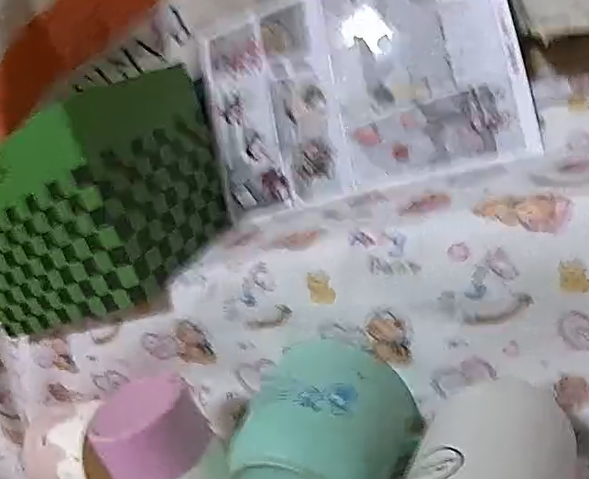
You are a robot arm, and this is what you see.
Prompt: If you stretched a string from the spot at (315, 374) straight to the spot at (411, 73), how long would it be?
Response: 20.6 cm

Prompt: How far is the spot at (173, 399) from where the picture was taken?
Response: 28.7 cm

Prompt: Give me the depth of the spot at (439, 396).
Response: 30.7 cm

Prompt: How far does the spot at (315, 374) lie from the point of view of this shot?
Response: 29.6 cm

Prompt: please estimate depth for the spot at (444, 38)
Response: 35.2 cm

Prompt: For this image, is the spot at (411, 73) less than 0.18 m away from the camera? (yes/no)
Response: no

